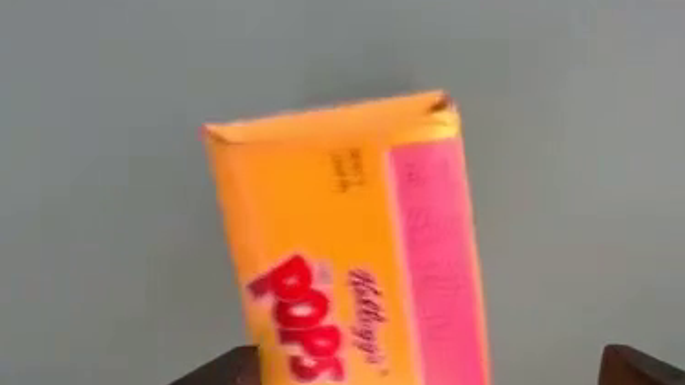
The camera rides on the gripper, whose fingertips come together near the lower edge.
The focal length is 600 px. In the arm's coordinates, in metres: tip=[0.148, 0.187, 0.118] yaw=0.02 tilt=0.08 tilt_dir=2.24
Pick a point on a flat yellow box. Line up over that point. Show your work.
Flat yellow box: pixel (363, 281)
Going straight down, the gripper lands at: (452, 378)
Gap right in the picture: about -0.016 m
Gap up in the picture: about 0.019 m
Picture right, in the arm's axes = (cos(yaw), sin(yaw)) = (cos(0.02), sin(0.02)) = (1.000, 0.020)
Picture up, in the arm's axes = (-sin(yaw), cos(yaw)) = (-0.020, 1.000)
Move = gap right * picture right + gap up * picture up = -0.016 * (1.000, 0.020) + 0.019 * (-0.020, 1.000) = (-0.016, 0.019) m
New position = tip + move = (0.148, 0.187) + (-0.016, 0.019) = (0.132, 0.206) m
Length of the move = sqrt((-0.016)^2 + 0.019^2) = 0.025 m
Lined up before the move (within 0.02 m)? 0.025 >= 0.02, so no
